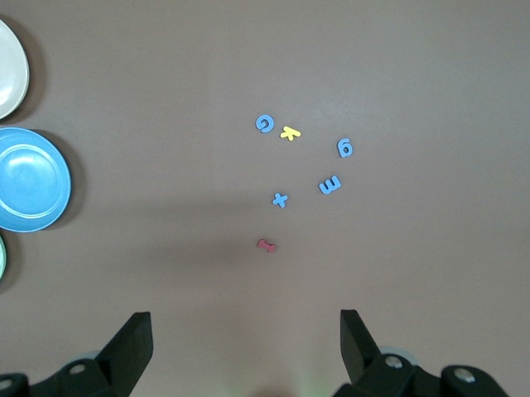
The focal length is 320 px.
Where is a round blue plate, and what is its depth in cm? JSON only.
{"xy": [36, 184], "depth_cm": 61.5}
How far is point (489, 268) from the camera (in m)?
0.630
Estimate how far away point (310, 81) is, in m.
0.582
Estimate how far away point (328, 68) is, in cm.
57.8
